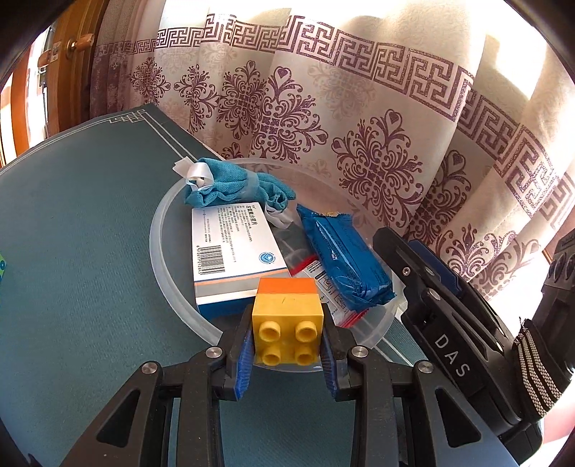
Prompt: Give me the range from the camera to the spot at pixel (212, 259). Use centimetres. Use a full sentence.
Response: The camera sees the spot at pixel (212, 259) at a depth of 14.5 cm.

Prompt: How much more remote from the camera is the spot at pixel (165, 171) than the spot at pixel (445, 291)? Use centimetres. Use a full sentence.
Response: The difference in camera distance, the spot at pixel (165, 171) minus the spot at pixel (445, 291), is 14.1 cm.

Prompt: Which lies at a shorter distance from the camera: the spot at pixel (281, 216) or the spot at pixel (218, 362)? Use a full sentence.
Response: Comparing how far the spot at pixel (281, 216) and the spot at pixel (218, 362) are from the camera, the nearer is the spot at pixel (218, 362).

